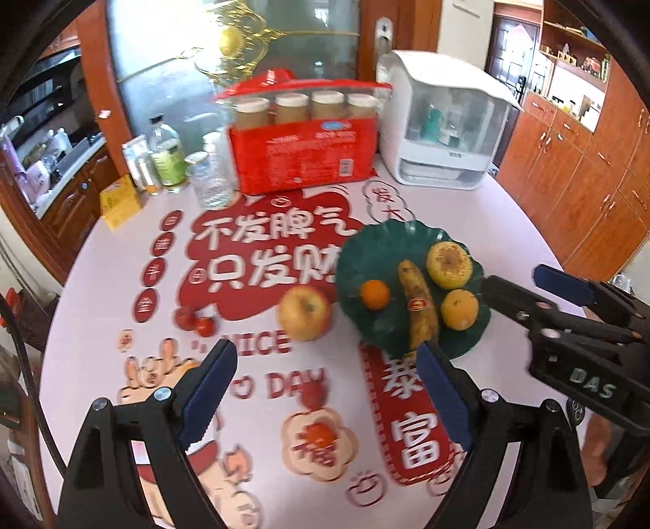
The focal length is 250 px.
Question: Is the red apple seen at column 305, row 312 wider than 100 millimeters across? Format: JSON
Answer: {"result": false}

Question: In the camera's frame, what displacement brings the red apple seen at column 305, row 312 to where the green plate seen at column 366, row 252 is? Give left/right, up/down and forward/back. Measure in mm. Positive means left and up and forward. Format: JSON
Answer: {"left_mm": -85, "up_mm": 75, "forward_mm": 101}

